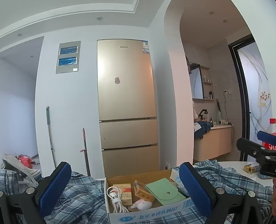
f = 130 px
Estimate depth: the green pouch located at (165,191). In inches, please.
The camera is 11.0in from the green pouch located at (165,191).
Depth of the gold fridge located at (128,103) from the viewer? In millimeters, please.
It's 1143mm away.
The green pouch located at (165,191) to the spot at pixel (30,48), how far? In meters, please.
~2.833m
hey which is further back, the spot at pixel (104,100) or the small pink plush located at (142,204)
The more distant is the spot at pixel (104,100).
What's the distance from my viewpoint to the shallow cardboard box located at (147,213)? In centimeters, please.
21.1cm or so.
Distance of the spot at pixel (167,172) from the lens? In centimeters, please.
That's 42.1cm.
